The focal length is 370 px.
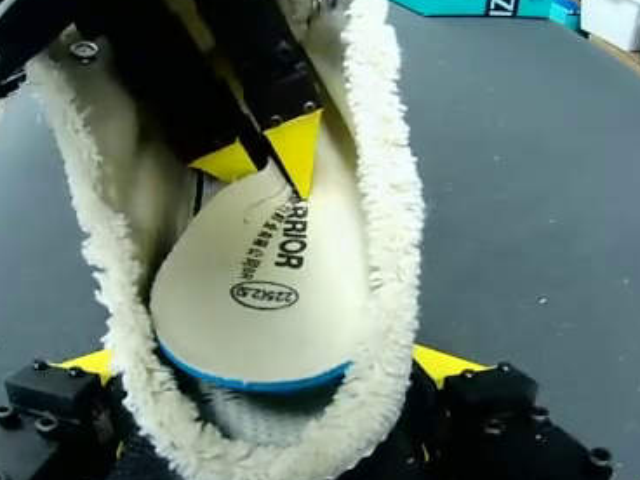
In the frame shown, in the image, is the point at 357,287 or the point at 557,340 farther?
the point at 557,340

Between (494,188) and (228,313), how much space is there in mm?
140

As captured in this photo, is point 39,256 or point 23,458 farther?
point 39,256

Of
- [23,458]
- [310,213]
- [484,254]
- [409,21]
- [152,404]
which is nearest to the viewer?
[23,458]

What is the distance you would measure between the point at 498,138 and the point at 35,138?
1.075 ft

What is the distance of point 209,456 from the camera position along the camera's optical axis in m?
0.057

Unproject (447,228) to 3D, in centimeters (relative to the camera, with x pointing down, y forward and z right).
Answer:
(-0.4, 14.9, 5.5)

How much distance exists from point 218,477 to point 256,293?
1.76 inches

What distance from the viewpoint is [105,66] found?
8.2 cm

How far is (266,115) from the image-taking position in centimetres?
10.2

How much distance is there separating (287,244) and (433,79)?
7.79 inches

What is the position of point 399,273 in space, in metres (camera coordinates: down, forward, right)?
(0.007, 0.073, 0.016)

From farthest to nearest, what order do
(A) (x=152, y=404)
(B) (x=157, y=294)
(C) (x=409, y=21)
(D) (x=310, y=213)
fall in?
(C) (x=409, y=21)
(D) (x=310, y=213)
(B) (x=157, y=294)
(A) (x=152, y=404)

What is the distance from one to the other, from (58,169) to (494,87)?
0.306 metres

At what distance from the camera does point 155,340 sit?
2.92 inches

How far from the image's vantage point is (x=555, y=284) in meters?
0.129

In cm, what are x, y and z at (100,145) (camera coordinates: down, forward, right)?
(-2.4, 8.1, -5.7)

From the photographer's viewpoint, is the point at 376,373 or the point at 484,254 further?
the point at 484,254

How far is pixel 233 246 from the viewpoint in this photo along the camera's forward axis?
0.099m

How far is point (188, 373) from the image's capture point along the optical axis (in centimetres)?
7.2

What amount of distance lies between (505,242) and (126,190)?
5.67 inches

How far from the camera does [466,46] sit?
0.277 meters

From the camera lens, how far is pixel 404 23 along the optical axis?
1.028ft
